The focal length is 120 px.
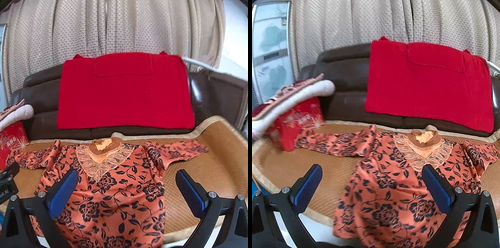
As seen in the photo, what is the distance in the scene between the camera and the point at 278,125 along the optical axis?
14.92 inches

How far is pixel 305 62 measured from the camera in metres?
0.975

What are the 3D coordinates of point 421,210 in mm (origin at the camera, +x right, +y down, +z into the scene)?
(119, 220, 227)

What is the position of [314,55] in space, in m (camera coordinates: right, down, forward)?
(-0.604, -0.701, 0.917)

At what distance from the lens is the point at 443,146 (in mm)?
405

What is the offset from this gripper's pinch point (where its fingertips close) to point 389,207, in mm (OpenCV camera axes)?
(41, 167, 118)

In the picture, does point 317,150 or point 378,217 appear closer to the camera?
point 378,217

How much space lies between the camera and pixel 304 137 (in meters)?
0.468

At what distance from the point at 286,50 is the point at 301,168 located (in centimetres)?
125.8

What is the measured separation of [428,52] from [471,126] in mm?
513

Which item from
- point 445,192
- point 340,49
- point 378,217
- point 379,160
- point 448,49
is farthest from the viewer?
point 340,49

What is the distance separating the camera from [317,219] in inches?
9.33

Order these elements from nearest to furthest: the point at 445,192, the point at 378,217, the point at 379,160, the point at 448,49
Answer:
1. the point at 445,192
2. the point at 378,217
3. the point at 379,160
4. the point at 448,49

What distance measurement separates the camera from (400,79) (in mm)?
632

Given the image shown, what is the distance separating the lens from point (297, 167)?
354 mm

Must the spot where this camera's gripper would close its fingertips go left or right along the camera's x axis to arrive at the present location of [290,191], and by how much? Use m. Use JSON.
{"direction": "left", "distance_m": 0.056}

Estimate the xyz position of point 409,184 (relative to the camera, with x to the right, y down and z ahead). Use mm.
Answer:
(94, 166, 288)

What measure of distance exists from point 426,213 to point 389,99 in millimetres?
596

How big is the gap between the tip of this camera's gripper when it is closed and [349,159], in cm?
27.9

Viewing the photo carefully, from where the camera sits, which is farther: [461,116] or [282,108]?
[461,116]

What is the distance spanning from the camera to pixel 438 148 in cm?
39.6

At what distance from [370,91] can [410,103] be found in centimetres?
24.8

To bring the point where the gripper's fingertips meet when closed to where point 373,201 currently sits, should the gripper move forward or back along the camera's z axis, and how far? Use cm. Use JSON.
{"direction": "forward", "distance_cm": 13.0}

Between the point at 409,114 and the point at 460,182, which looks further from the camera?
the point at 409,114

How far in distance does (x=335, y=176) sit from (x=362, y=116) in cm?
45.3

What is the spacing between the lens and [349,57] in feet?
2.208

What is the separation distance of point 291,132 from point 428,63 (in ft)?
2.528
